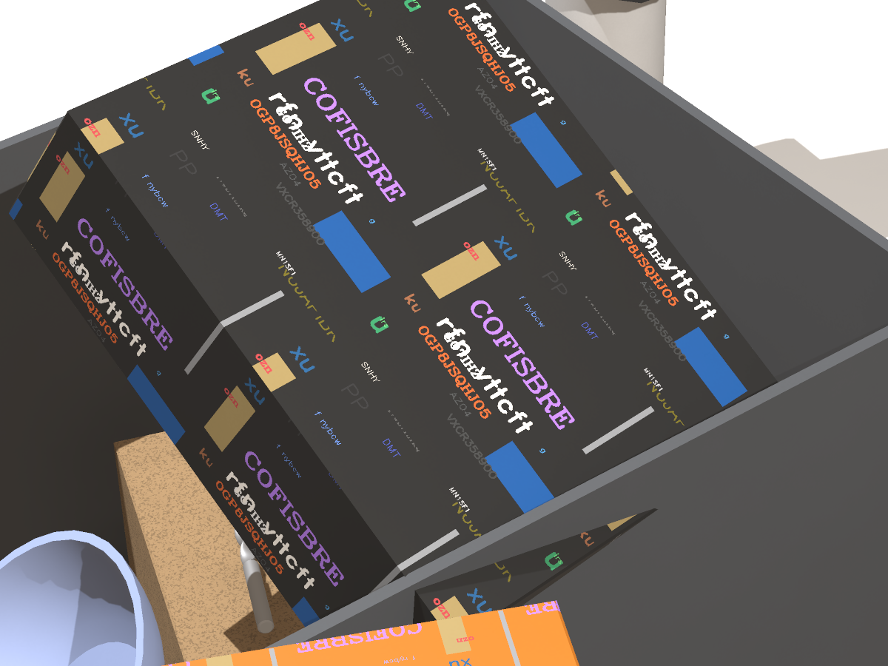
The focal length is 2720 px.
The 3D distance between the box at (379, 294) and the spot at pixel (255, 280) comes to 39 mm.
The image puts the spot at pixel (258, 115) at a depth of 813 mm.
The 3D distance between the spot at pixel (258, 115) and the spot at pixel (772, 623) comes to 236 mm.
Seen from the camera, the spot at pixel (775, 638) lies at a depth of 885 mm.
